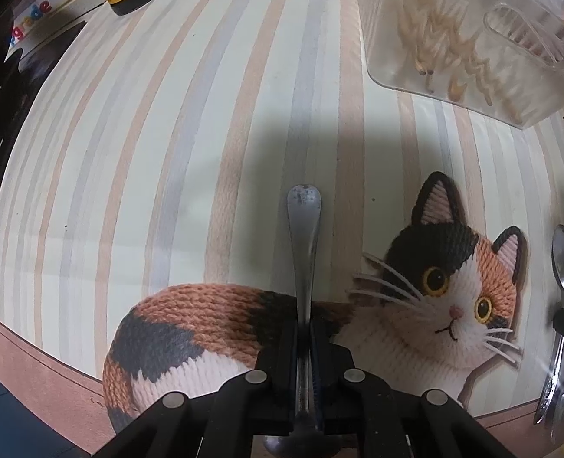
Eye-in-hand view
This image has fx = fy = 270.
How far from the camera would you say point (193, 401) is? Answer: 6.3 cm.
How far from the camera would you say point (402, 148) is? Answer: 13.7 cm.
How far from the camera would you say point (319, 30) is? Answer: 16.3 cm.
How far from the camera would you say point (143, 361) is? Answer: 12.2 cm.
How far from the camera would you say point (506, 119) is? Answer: 13.4 cm.
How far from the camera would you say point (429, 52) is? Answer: 10.6 cm.
